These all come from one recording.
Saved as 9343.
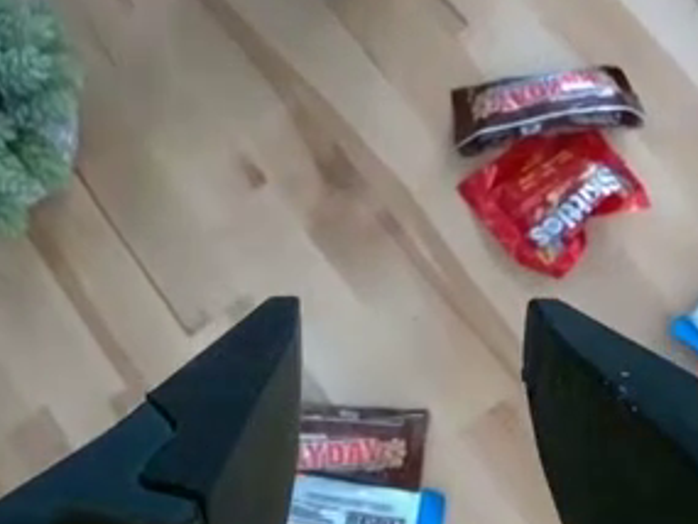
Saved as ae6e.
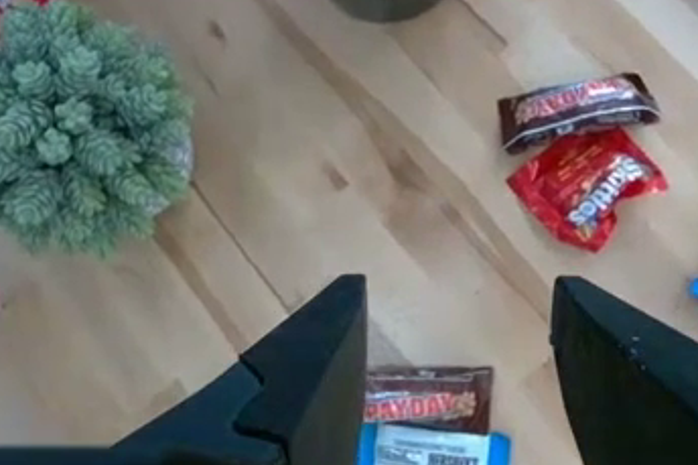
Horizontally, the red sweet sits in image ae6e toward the right.
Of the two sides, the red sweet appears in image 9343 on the right.
